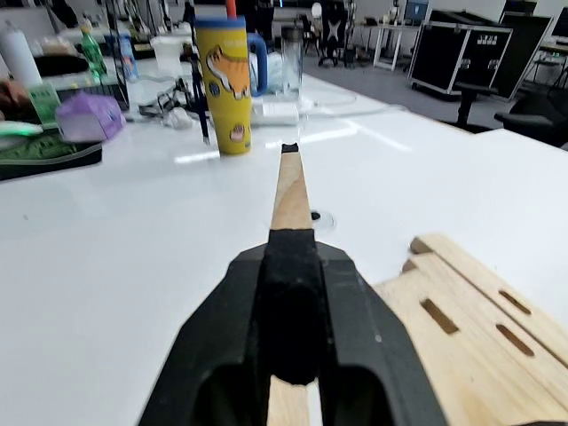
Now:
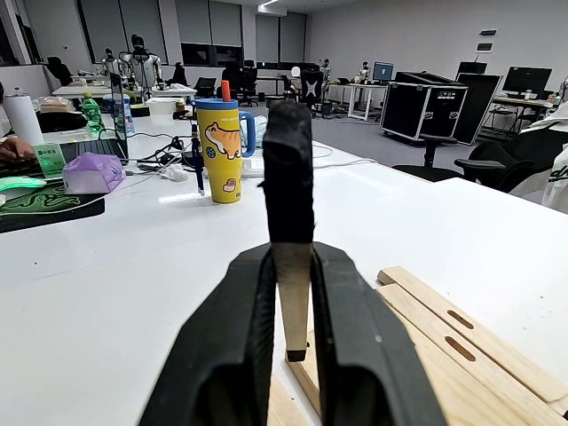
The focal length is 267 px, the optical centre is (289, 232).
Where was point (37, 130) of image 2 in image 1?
[33, 71]
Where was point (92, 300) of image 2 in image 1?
[82, 260]
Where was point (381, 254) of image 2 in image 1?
[413, 218]
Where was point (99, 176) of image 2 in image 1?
[95, 120]
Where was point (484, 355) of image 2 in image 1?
[544, 350]
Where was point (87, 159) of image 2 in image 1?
[81, 99]
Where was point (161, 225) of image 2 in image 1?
[161, 179]
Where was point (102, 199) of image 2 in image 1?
[99, 146]
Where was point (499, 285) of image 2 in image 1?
[556, 260]
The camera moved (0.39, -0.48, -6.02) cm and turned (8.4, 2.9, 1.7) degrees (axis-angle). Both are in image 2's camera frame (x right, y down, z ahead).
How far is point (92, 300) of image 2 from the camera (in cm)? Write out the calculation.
Same point in image 1: (82, 260)
Lens distortion: small
Corrected for the turn = (82, 260) rotated by (-8.4, -2.9, -1.7) degrees = (54, 309)
Shift in x = 54 − 92 = -38 px
Pixels from centre = 54 − 289 = -235 px
Depth = (focal length × move right − pixels from centre × move ahead) ÷ shift = (267 × 0.39 − (-235) × (-6.02)) ÷ (-38) = (104.13 − 1414.7) ÷ (-38) = -1310.57 ÷ (-38) = 34.5 cm
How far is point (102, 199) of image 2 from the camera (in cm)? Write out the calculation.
Same point in image 1: (99, 146)
Lens distortion: small
Corrected for the turn = (99, 146) rotated by (-8.4, -2.9, -1.7) degrees = (83, 191)
Shift in x = 83 − 102 = -19 px
Pixels from centre = 83 − 289 = -206 px
Depth = (focal length × move right − pixels from centre × move ahead) ÷ shift = (267 × 0.39 − (-206) × (-6.02)) ÷ (-19) = (104.13 − 1240.12) ÷ (-19) = -1135.99 ÷ (-19) = 59.8 cm
